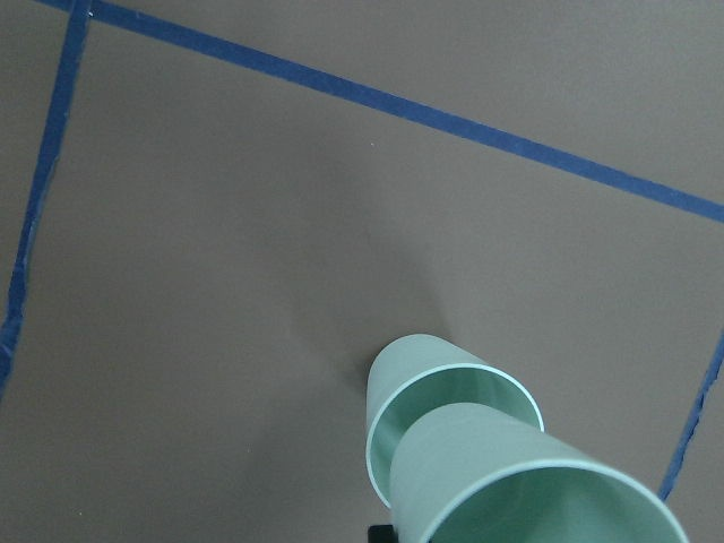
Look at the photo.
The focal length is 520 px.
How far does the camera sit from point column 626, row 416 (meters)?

Approx. 0.318 m

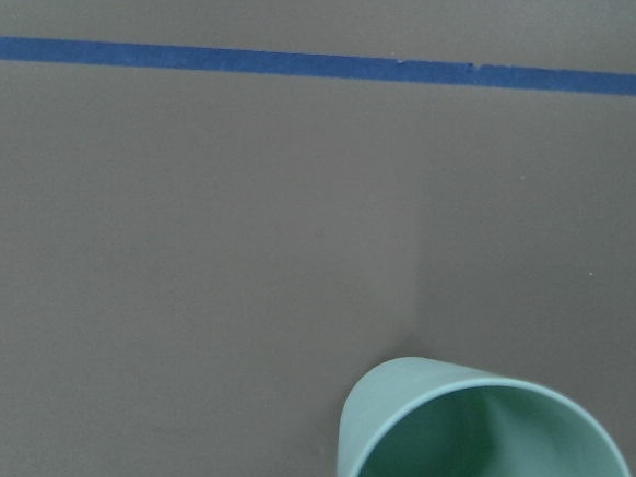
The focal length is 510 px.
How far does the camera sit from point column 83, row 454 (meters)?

Approx. 0.203 m

